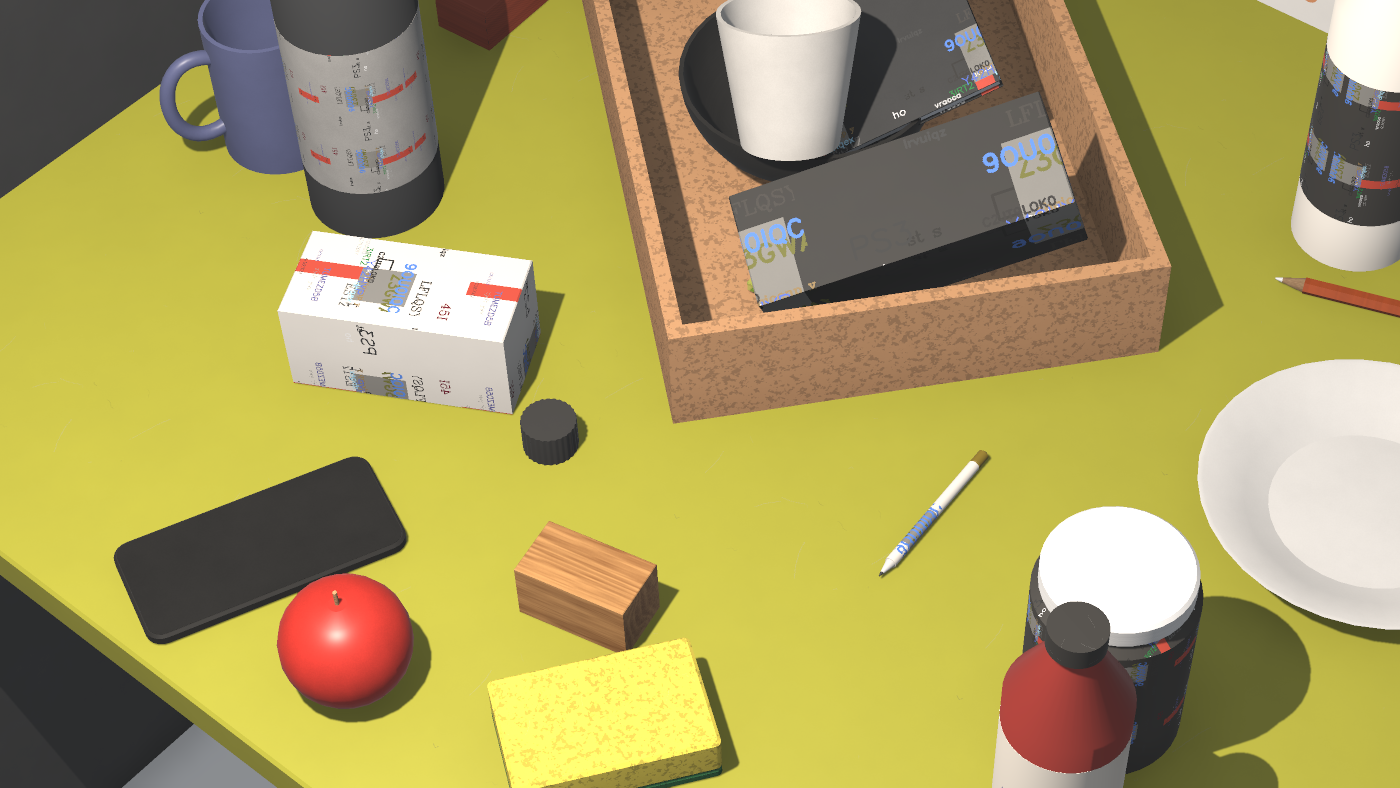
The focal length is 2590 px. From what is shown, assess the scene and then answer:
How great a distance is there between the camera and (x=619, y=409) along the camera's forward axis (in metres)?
1.561

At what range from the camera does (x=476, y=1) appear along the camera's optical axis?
1760mm

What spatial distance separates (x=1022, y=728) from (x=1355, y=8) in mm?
504

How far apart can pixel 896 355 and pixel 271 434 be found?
1.240 ft

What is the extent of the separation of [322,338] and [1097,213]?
1.614 ft

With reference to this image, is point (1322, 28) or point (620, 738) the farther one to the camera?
point (1322, 28)

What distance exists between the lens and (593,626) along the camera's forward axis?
143.4 centimetres

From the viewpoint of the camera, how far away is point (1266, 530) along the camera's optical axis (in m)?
1.477

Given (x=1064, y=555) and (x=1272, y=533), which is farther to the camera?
(x=1272, y=533)

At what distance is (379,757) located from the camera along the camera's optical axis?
1401mm

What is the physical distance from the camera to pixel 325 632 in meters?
1.377

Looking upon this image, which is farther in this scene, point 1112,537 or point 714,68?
point 714,68

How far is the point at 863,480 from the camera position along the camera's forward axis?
151.9 centimetres

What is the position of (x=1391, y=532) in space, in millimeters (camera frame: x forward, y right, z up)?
(1477, 395, -79)

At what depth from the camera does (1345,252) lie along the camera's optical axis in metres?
1.607

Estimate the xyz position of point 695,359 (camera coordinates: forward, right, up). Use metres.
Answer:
(1.512, -0.003, 0.020)

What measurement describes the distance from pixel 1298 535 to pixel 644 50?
574 mm
